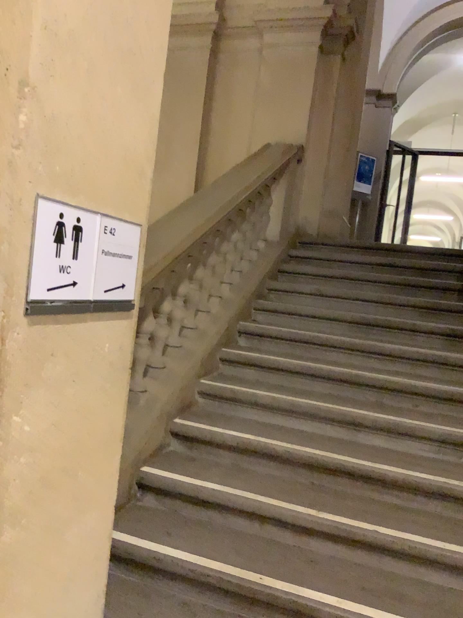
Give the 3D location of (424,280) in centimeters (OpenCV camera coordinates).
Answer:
(152, -22, 410)

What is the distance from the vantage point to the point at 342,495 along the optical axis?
2.33 metres

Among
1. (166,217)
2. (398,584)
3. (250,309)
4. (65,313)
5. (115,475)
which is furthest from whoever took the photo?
(250,309)

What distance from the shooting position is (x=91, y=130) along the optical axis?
1.18 m

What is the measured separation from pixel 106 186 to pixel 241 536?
1.59 meters

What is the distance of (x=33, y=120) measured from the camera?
101cm

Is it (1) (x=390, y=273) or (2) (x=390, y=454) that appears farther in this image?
(1) (x=390, y=273)

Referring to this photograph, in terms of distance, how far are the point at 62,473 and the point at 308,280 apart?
3.28 metres

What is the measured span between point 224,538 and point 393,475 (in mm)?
830

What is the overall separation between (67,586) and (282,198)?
4075 mm

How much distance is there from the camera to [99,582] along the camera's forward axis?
1503 mm

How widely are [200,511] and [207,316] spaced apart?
1387 millimetres

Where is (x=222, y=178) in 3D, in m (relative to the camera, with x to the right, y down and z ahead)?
(-0.08, -0.94, 3.77)

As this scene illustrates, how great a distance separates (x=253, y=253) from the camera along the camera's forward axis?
164 inches

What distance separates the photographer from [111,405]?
1436 mm

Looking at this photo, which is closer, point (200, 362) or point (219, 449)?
point (219, 449)

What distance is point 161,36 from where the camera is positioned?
1.41 metres

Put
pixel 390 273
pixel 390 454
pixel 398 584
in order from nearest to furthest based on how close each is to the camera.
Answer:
pixel 398 584, pixel 390 454, pixel 390 273

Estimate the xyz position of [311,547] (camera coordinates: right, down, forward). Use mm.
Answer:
(324, 993, 2135)

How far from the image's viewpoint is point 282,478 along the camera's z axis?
245 centimetres

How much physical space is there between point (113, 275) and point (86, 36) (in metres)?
0.55

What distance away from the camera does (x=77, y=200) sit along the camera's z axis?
116 centimetres

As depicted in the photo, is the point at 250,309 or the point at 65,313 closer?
the point at 65,313
